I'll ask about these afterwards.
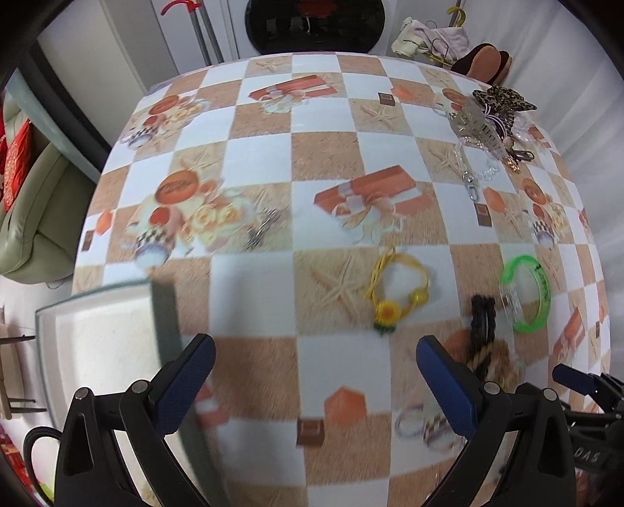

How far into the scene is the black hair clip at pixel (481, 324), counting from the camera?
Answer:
The z-distance from the camera to the black hair clip at pixel (481, 324) is 15.7cm.
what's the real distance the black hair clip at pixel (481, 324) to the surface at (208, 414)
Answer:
Taking depth into account, the black hair clip at pixel (481, 324) and the surface at (208, 414) are 22.6cm apart.
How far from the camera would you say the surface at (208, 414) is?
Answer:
The surface at (208, 414) has a depth from the camera of 14.6cm.
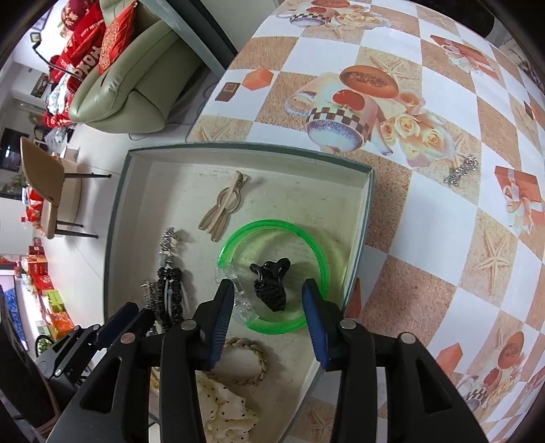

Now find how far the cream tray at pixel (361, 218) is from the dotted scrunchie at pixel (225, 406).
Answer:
The vector from the dotted scrunchie at pixel (225, 406) to the cream tray at pixel (361, 218) has a length of 16.5cm.
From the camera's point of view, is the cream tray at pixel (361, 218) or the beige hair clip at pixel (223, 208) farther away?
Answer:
Depth comparison of the beige hair clip at pixel (223, 208) and the cream tray at pixel (361, 218): the farther is the beige hair clip.
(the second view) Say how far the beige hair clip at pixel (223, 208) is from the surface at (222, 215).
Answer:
Measured in 3D, the distance from the beige hair clip at pixel (223, 208) to the surface at (222, 215) is 0.6cm.
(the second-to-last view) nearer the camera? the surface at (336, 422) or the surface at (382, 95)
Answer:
Between the surface at (336, 422) and the surface at (382, 95), the lens is nearest to the surface at (336, 422).
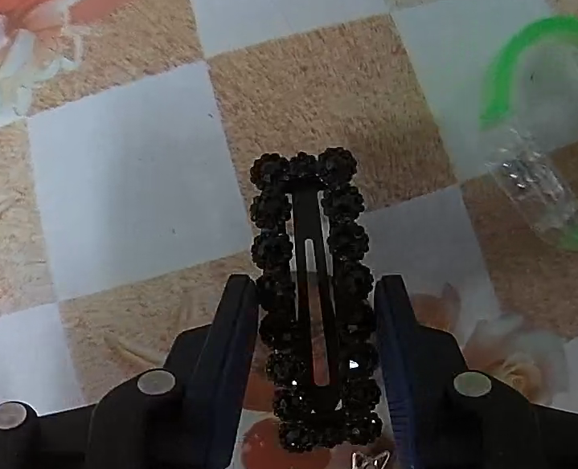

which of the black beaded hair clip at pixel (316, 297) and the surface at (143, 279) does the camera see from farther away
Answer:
Given the black beaded hair clip at pixel (316, 297) and the surface at (143, 279), the farther one from the lens is the surface at (143, 279).
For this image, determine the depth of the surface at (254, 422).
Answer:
Seen from the camera, the surface at (254, 422) lies at a depth of 14.2cm.
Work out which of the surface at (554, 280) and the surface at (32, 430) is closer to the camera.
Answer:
Checking the surface at (554, 280) against the surface at (32, 430), the one with less depth is the surface at (32, 430).
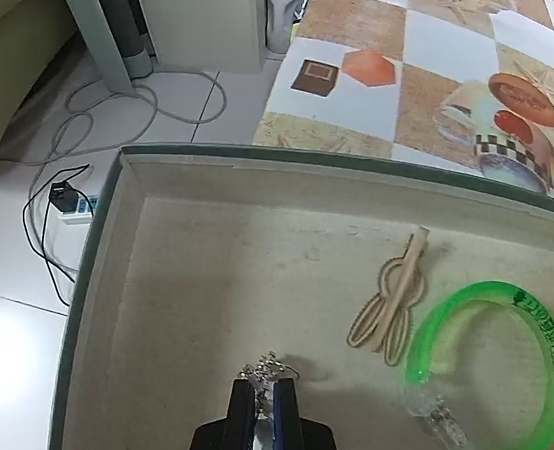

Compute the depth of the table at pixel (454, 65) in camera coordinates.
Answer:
The distance between the lens and the table at pixel (454, 65) is 21.1cm.
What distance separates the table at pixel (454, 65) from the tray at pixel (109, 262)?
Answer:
The estimated distance from the tray at pixel (109, 262) to the table at pixel (454, 65) is 21.7cm.
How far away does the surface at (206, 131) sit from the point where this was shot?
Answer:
The surface at (206, 131) lies at roughly 88.4cm from the camera.
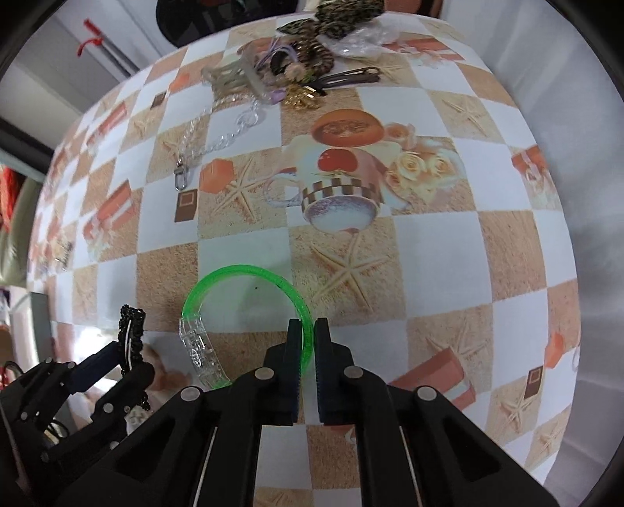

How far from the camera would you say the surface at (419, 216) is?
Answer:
The distance between the camera and the surface at (419, 216) comes out to 14.0cm.
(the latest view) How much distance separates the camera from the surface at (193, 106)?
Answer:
The surface at (193, 106) is at a depth of 18.2cm.
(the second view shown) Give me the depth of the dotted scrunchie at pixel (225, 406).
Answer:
The dotted scrunchie at pixel (225, 406) is at a depth of 12.0cm.
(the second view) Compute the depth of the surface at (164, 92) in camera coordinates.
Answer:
The camera sees the surface at (164, 92) at a depth of 64.3cm.
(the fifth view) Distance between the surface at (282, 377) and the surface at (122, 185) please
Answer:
The estimated distance from the surface at (122, 185) to the surface at (282, 377) is 24.0cm.
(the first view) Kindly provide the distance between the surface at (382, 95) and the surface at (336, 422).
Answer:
A string stretched from the surface at (382, 95) to the surface at (336, 422) would measure 34.1cm.
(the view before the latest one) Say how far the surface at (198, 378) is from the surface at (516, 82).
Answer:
Measured point to point, the surface at (198, 378) and the surface at (516, 82) are 25.1cm apart.
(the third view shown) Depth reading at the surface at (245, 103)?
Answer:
The distance between the lens and the surface at (245, 103) is 15.2cm.
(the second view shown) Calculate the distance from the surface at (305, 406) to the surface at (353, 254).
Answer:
In the real scene, the surface at (305, 406) and the surface at (353, 254) are separated by 13.7cm, point to point.
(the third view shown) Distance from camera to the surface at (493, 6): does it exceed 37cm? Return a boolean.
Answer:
false
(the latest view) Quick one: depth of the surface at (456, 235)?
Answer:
Looking through the camera, the surface at (456, 235) is about 13.4cm away.
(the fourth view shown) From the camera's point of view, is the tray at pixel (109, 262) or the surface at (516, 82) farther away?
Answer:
Of the pair the surface at (516, 82) and the tray at pixel (109, 262), the one farther out is the surface at (516, 82).
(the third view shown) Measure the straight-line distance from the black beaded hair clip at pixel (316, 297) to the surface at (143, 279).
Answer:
From the black beaded hair clip at pixel (316, 297) to the surface at (143, 279) it is 5.7cm.
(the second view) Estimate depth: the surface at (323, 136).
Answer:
The surface at (323, 136) is at a depth of 14.1cm.
